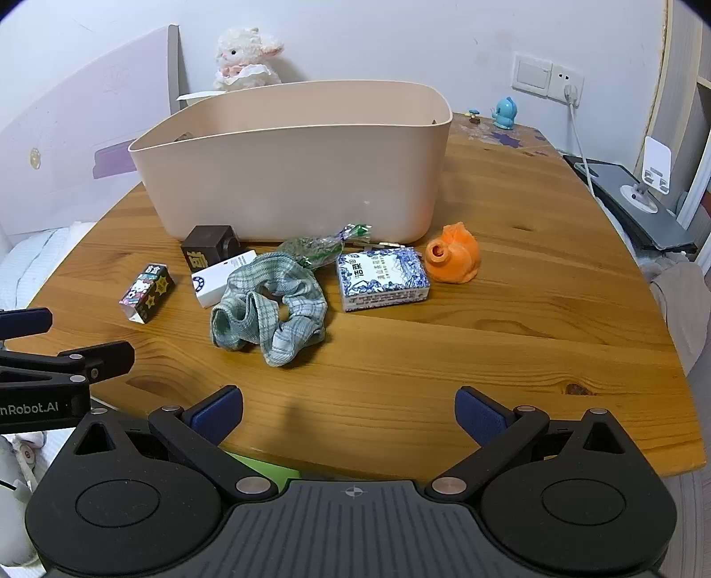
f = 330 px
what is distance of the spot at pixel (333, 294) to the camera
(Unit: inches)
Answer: I'd say 10.1 in.
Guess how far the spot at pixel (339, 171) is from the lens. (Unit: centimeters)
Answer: Estimated at 22.8 cm.
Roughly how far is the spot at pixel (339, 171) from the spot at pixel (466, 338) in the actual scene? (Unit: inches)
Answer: 6.0 in
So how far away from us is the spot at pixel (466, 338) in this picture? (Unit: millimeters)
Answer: About 227 mm from the camera.
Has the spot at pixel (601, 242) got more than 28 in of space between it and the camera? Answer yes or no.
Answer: No.
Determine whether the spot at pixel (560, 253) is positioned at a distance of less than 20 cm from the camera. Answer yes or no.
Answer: No.
